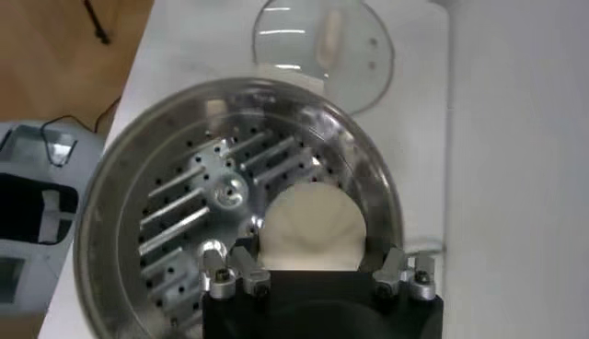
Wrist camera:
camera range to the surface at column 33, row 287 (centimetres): 84.4
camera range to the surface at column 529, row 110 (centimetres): 43.0
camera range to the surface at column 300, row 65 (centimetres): 57.5
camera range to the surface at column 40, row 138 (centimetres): 96.5
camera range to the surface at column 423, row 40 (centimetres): 64.3
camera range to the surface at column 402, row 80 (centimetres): 60.8
